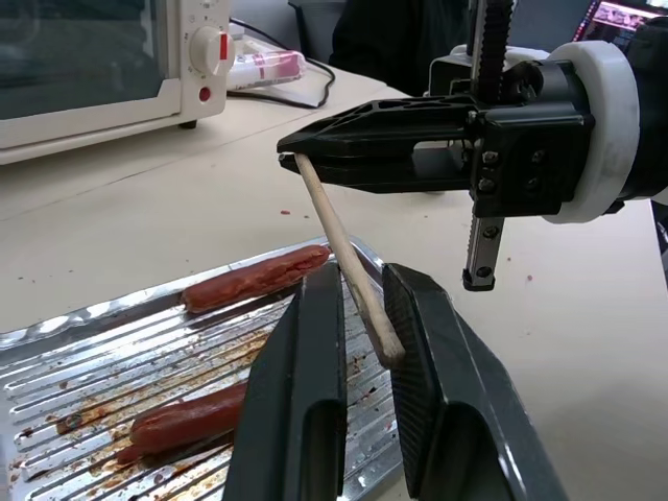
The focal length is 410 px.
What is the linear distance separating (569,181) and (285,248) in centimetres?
17.8

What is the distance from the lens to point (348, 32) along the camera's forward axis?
2.823ft

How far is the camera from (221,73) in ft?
1.150

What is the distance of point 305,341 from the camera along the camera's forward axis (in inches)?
2.63

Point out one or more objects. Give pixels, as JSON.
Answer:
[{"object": "wooden skewer", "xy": [347, 264]}]

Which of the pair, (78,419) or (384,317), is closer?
(384,317)

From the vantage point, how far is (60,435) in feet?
0.526

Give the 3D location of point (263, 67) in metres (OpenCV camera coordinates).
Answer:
(-0.081, -0.224, 0.487)

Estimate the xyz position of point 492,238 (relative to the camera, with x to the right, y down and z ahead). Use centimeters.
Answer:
(6.2, -0.6, 15.8)

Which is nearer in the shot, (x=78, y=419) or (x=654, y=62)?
(x=654, y=62)

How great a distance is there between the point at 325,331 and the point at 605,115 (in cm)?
11.7

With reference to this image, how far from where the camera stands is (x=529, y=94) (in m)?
0.139

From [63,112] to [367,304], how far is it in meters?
0.286

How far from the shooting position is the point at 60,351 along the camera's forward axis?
0.614 feet

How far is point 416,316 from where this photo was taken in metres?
0.073

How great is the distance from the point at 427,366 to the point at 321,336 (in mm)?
17

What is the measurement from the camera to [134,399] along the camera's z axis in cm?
17.9

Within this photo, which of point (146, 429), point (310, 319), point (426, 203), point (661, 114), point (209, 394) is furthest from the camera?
point (426, 203)
